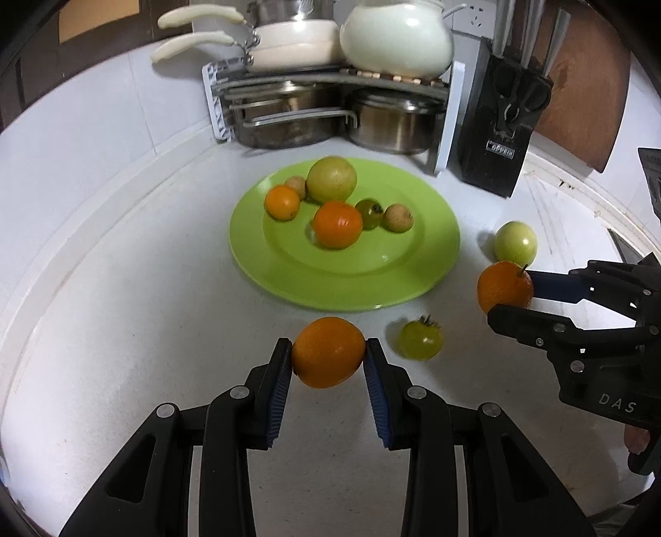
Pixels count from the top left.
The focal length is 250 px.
### How much further from the camera does the spot at (538, 329) appear to be than the spot at (464, 423)? Use millimeters. Return JSON.
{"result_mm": 29}

### How far from the camera would you say the green plate at (285, 268) is? Use millimeters. Return JSON.
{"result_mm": 196}

### How far back from the lens is the spot at (332, 264)? Use millimeters. Return JSON.
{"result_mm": 207}

### camera to the spot at (457, 163) distance pls
Use millimeters. Return JSON.
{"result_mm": 346}

### how far away is the spot at (279, 414) from the camera in this shot
Use millimeters. Return JSON.
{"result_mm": 80}

